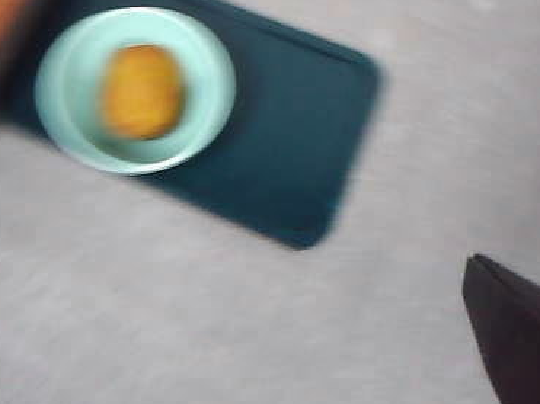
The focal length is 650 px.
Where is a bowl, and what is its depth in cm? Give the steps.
Pixel: (73, 67)
Edges: (135, 7), (135, 173)
Apparent size = 173 - 7 = 166 px
Physical size ~ 11.6 cm
Depth = focal length * physical size / apparent size = 650 * 11.6 / 166 = 45.4 cm
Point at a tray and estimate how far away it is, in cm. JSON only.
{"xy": [274, 172], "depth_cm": 47.7}
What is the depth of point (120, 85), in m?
0.45
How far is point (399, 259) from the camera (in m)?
0.46
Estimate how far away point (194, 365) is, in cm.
43.4
